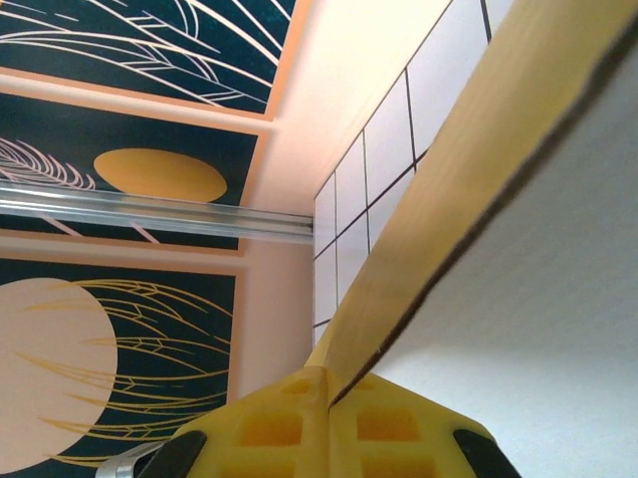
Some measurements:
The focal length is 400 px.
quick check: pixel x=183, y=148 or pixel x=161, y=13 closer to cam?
Pixel x=161, y=13, I think.
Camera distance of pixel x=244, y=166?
53.8 centimeters, roughly.
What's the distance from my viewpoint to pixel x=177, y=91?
Depth: 39.7 centimeters.
